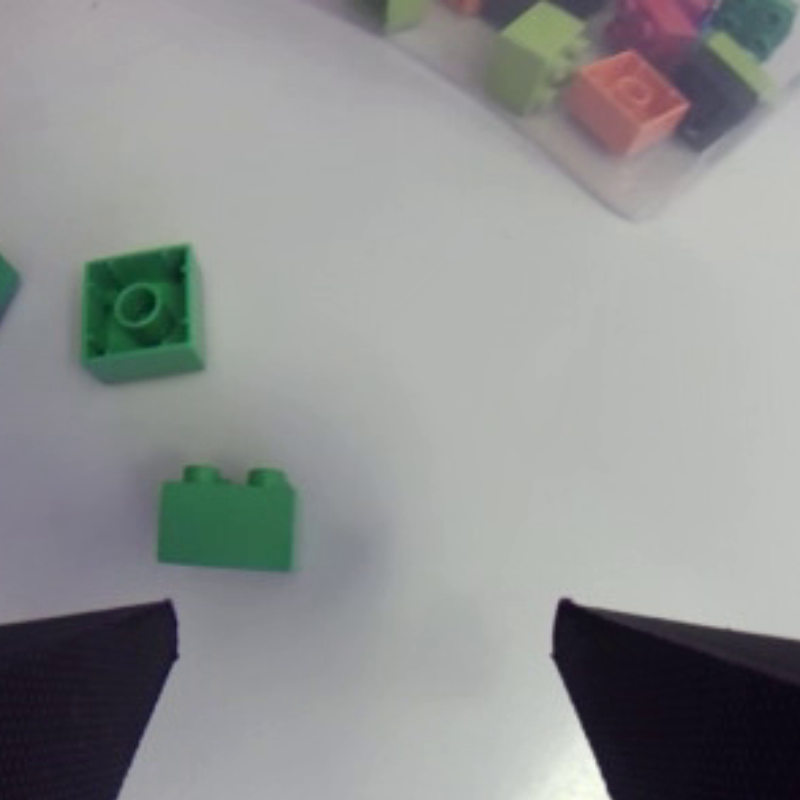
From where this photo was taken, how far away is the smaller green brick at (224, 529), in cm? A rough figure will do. approximately 14 centimetres
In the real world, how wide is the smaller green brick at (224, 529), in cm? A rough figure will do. approximately 2 centimetres
